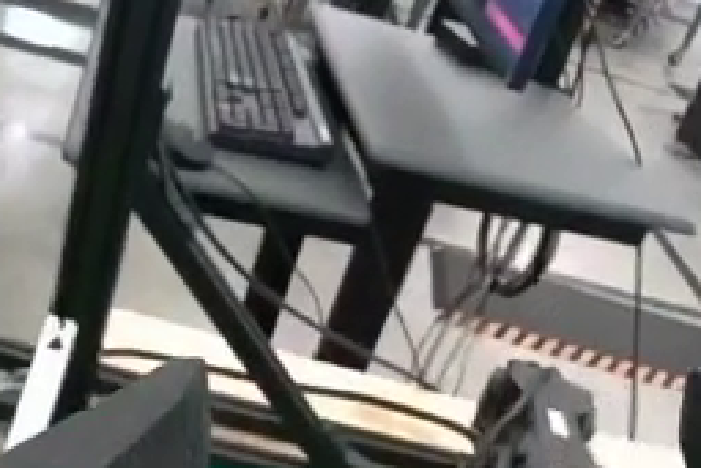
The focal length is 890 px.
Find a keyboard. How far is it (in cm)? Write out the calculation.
Position in the image: (264, 108)
Edge pixels: (204, 93), (316, 93)
Span in pixels = 316 - 204 = 112 px
Actual span ≈ 15.5 cm
Distance = focal length × actual span / span in pixels = 890 × 15.5 / 112 = 123.2 cm
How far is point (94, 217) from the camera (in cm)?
61.1
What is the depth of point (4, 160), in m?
2.816
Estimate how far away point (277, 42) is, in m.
1.357
